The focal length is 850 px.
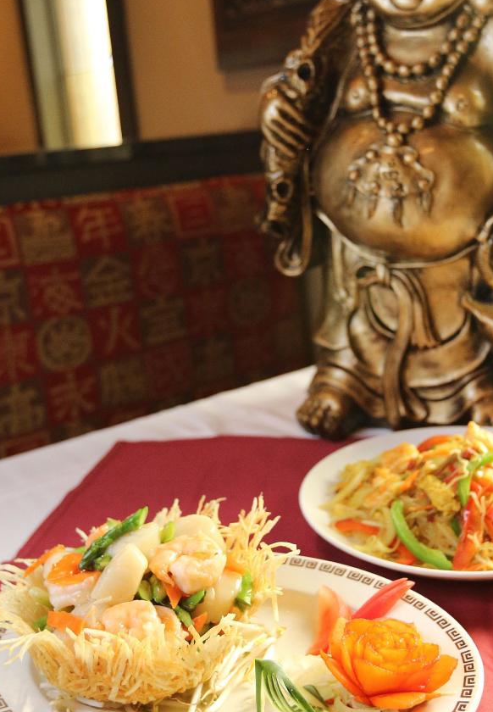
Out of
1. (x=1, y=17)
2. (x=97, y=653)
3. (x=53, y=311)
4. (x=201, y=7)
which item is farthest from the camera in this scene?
(x=1, y=17)

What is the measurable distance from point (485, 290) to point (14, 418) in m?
0.91

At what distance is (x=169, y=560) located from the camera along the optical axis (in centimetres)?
58

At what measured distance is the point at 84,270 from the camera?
1578 millimetres

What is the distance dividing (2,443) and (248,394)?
543mm

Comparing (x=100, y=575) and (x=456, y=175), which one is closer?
(x=100, y=575)

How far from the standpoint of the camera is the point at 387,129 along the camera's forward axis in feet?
3.23

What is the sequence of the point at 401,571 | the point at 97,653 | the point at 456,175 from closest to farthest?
the point at 97,653, the point at 401,571, the point at 456,175

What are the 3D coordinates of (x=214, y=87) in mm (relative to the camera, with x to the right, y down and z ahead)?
(-82, -697, 2199)

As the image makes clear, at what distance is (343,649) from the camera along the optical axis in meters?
0.54

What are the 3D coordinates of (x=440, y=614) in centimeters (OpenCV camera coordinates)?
(13, 18, 59)

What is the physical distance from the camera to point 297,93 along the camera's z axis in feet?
3.44

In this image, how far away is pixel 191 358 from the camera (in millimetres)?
1736

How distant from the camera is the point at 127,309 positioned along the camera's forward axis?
1639mm

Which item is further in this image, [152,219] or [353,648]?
[152,219]

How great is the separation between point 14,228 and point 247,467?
2.41ft

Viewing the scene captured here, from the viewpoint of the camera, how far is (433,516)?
753 millimetres

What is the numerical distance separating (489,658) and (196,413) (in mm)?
642

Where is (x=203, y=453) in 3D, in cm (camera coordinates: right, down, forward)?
(-5, 12, 105)

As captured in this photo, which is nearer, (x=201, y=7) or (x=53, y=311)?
(x=53, y=311)

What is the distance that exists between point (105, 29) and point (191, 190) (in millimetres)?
1348

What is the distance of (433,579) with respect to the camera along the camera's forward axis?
726 millimetres

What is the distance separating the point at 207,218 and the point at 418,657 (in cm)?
128
